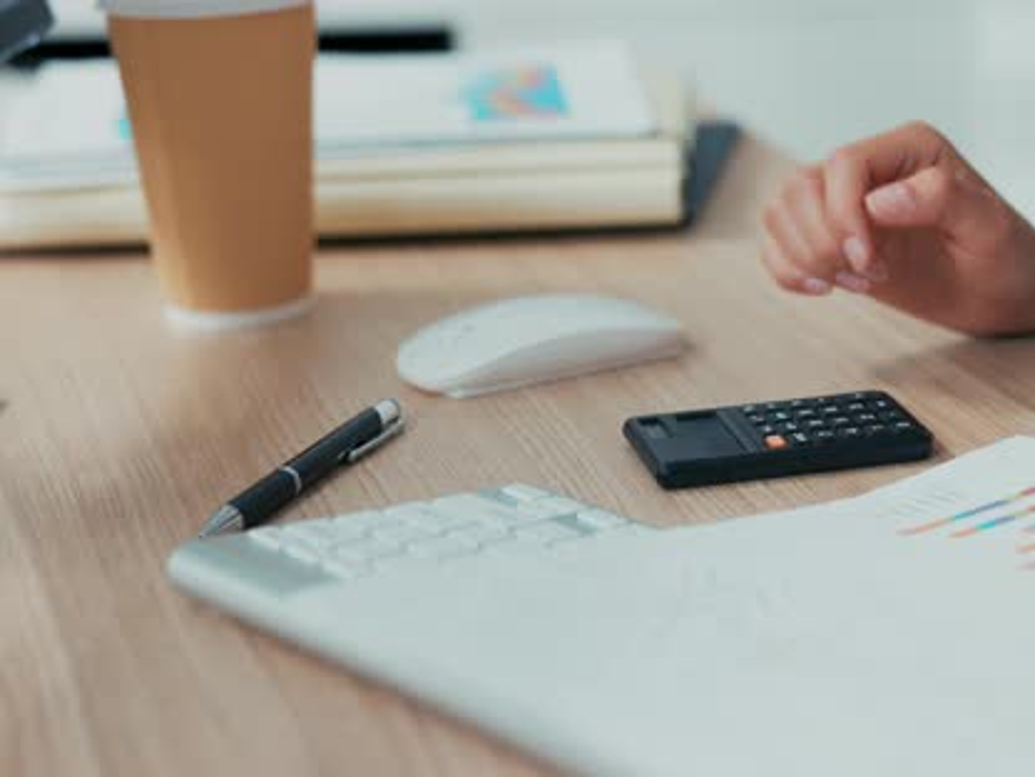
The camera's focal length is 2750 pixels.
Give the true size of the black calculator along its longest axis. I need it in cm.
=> Estimated 11 centimeters.
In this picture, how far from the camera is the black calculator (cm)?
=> I'd estimate 101 centimeters.
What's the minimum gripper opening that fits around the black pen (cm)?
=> Looks like 1 centimeter.
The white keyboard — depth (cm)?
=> Close to 92 centimeters.
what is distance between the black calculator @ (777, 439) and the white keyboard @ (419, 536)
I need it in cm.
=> The distance is about 16 centimeters.
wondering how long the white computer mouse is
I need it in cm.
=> I'd say 12 centimeters.
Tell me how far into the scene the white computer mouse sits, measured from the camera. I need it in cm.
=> Roughly 112 centimeters.
